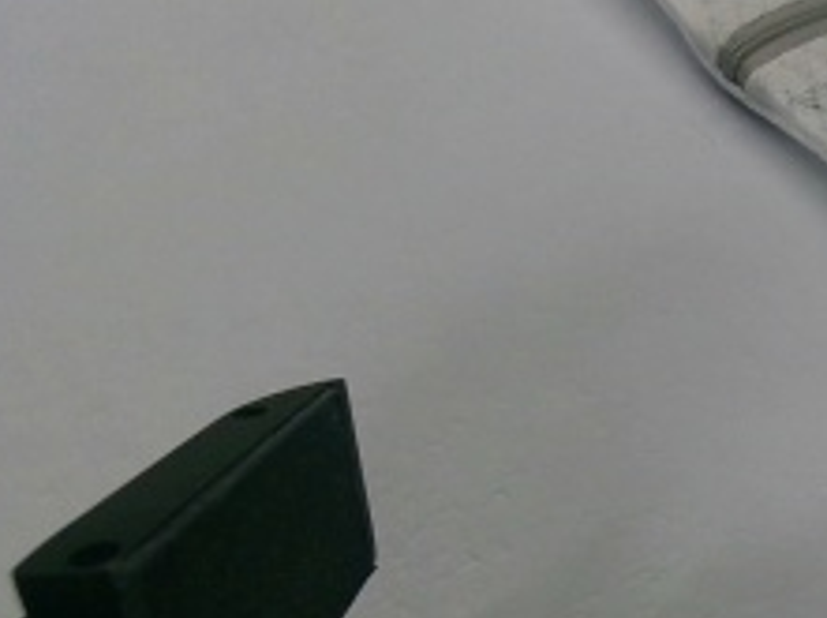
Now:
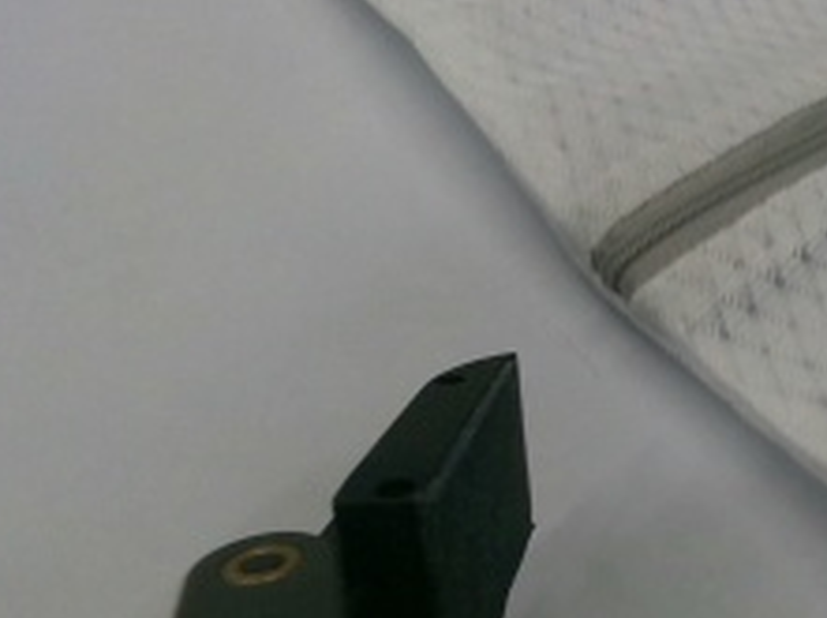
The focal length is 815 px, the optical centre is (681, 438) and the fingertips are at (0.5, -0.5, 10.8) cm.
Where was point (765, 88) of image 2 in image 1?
out of view
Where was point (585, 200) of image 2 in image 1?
[715, 13]
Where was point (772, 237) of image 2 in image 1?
out of view
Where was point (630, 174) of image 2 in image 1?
out of view
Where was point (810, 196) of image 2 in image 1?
out of view
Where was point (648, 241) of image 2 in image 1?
[761, 40]
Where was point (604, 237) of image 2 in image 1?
[728, 38]
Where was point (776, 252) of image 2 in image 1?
out of view
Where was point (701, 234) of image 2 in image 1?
[802, 38]
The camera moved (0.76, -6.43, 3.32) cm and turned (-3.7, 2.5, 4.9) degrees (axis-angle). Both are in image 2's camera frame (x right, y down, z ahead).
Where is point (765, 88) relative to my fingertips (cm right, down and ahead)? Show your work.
In image 1: out of view, so can't triangulate
Depth ~ 15.7 cm
Right of the camera = (x - centre x) * depth / focal length = (765 - 681) * 15.7 / 815 = 1.6 cm
Down from the camera = (y - centre y) * depth / focal length = (88 - 438) * 15.7 / 815 = -6.7 cm
Offset = (right, down, depth) - fingertips = (1.6, -6.7, 15.7) - (0.5, -0.5, 10.8) = (1.1, -6.2, 4.9) cm
Would the fingertips close on that exact spot? no
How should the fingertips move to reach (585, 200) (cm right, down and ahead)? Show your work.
In image 1: (715, 13)
Lens distortion: small
With the camera's turn undone = (715, 13) rotated by (3.7, -2.5, -4.9) degrees = (640, -56)
Disparity in y = -56 - 200 = -256 px
Pixels from centre = -56 - 438 = -494 px
Depth = (focal length * move down - pixels from centre * move ahead) / disparity = (815 * (-6.43) - (-494) * 3.32) / (-256) = (-5240.45 - (-1640.08)) / (-256) = -3600.37 / (-256) = 14.1 cm
Right of the camera = (x - centre x) * depth / focal length = (585 - 681) * 14.1 / 815 = -1.7 cm
Down from the camera = (y - centre y) * depth / focal length = (200 - 438) * 14.1 / 815 = -4.1 cm
Offset = (right, down, depth) - fingertips = (-1.7, -4.1, 14.1) - (0.5, -0.5, 10.8) = (-2.2, -3.6, 3.3) cm
Would the fingertips close on that exact spot? no
